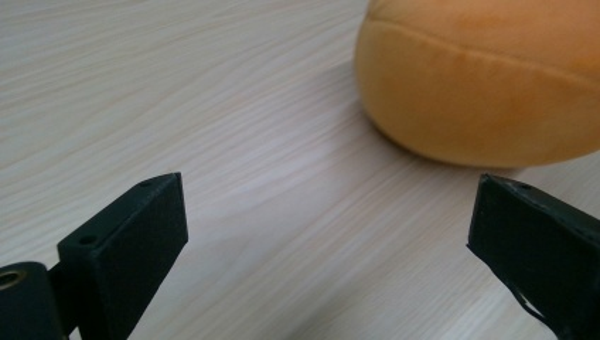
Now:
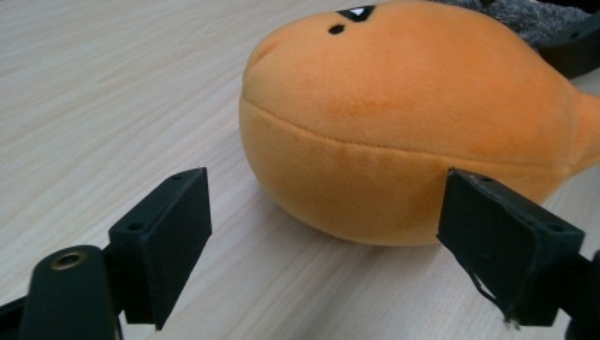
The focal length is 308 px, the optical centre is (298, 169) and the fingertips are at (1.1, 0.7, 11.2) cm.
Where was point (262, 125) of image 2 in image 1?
[392, 36]
